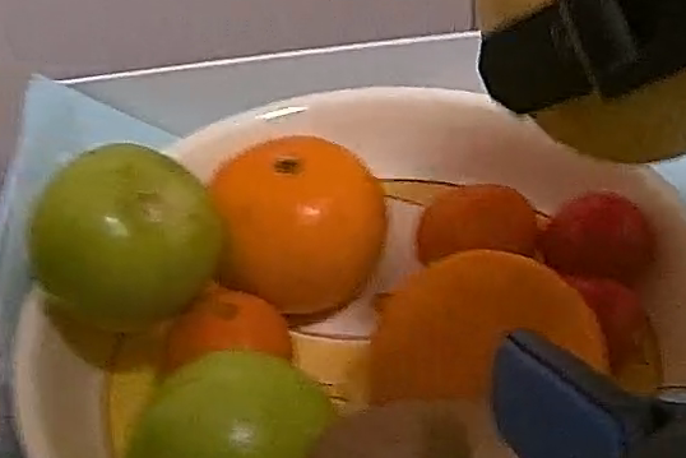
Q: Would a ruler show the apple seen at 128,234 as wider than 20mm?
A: yes
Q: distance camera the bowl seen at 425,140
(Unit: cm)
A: 32.3cm or so.
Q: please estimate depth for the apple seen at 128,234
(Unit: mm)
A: I'd say 242mm.
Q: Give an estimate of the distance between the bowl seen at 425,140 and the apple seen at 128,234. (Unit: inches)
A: About 5.0in apart.
